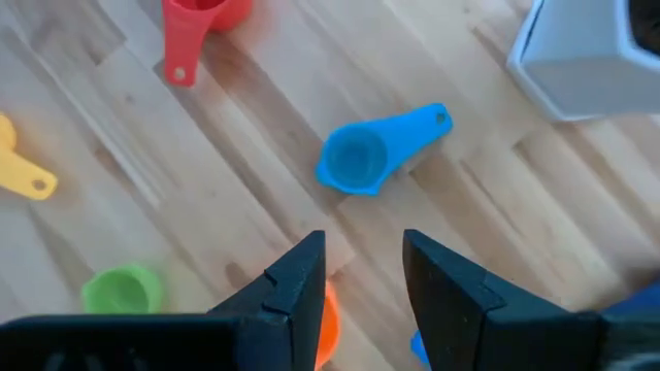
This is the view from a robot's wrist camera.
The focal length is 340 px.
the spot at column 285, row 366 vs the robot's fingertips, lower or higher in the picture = Lower.
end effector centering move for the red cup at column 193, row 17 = Left 0.135 metres, up 0.093 metres.
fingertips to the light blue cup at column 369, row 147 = 0.213 metres.
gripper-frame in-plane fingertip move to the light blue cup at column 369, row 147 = Right 0.021 metres, down 0.020 metres.
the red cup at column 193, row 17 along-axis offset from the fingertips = 0.227 metres.
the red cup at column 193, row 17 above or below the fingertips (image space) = Above.
